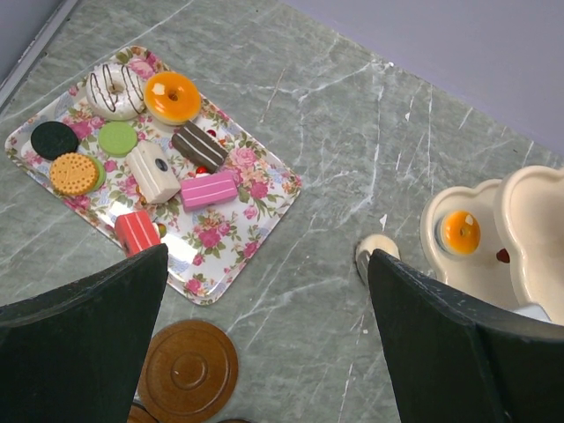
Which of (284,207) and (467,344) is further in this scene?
(284,207)

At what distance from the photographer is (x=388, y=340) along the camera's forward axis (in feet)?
0.39

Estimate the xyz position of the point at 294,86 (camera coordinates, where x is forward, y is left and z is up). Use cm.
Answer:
(52.5, -2.1, 19.3)

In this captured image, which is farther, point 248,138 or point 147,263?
point 248,138

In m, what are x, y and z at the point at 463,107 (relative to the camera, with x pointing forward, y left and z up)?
(0.627, -0.336, 0.195)

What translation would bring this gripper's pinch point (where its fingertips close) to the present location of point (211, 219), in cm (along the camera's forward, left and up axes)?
(28.6, 8.1, 1.0)

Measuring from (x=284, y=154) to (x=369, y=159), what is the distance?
0.458 feet

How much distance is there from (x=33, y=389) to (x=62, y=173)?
37.0cm

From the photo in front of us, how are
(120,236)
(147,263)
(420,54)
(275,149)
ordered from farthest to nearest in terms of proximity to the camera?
(420,54), (275,149), (120,236), (147,263)

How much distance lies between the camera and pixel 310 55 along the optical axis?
549 mm

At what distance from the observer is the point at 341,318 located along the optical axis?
459mm

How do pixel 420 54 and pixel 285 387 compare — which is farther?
pixel 420 54

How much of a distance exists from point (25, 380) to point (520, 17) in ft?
2.11

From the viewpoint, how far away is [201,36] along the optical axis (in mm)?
497

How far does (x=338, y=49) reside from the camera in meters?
0.57

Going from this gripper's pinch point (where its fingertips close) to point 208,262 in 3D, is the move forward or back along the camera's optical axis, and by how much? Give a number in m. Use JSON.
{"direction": "forward", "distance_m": 0.273}

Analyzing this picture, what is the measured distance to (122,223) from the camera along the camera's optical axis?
37.0 cm

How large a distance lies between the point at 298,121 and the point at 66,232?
0.34 metres

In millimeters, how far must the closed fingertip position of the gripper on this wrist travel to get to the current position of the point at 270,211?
313

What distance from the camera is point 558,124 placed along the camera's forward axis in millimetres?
619

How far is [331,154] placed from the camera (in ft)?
1.69

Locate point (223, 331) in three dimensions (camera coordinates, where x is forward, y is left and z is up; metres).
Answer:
(0.411, 0.069, -0.141)

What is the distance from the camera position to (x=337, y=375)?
1.442 ft

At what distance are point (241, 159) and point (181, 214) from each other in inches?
4.29

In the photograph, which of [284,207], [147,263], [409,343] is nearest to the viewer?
[409,343]

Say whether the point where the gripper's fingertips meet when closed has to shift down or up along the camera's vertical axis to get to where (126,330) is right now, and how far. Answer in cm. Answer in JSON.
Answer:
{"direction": "down", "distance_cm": 2.0}

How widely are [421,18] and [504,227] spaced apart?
34.0 cm
